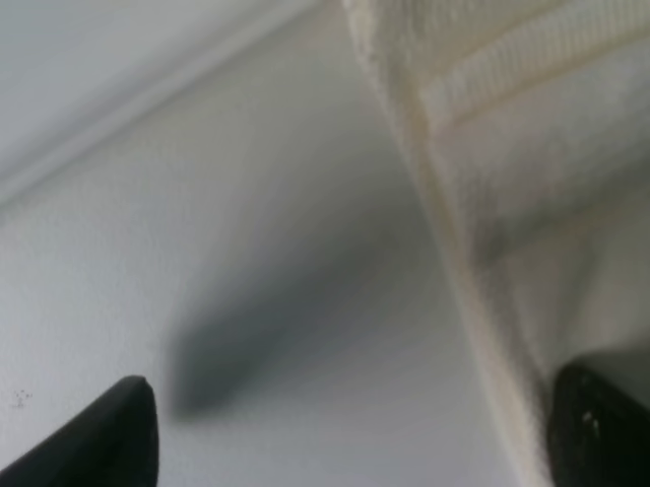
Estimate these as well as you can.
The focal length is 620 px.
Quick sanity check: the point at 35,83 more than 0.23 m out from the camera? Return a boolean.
false
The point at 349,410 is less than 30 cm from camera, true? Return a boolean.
true
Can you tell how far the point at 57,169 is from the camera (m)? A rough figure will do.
I'd estimate 0.11 m.
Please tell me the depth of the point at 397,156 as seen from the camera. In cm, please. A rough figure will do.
11 cm, roughly.
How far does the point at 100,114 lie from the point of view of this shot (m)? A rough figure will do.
The point at 100,114 sits about 0.11 m away.
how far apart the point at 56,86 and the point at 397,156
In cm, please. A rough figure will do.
About 6 cm apart.
